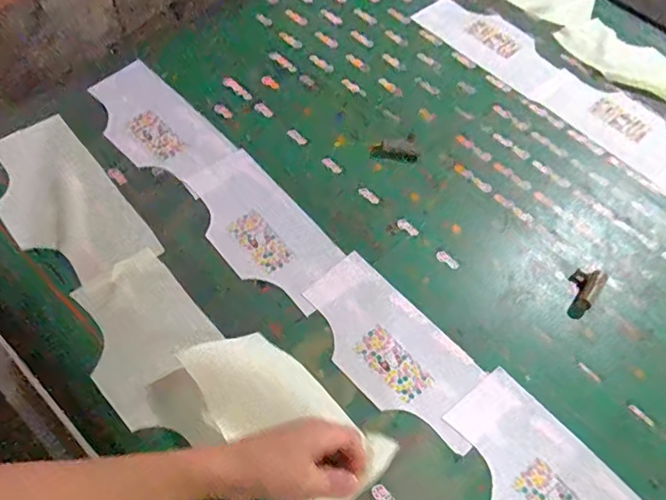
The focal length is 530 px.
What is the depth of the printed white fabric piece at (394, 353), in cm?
67.8
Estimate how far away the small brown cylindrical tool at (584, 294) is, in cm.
72.4
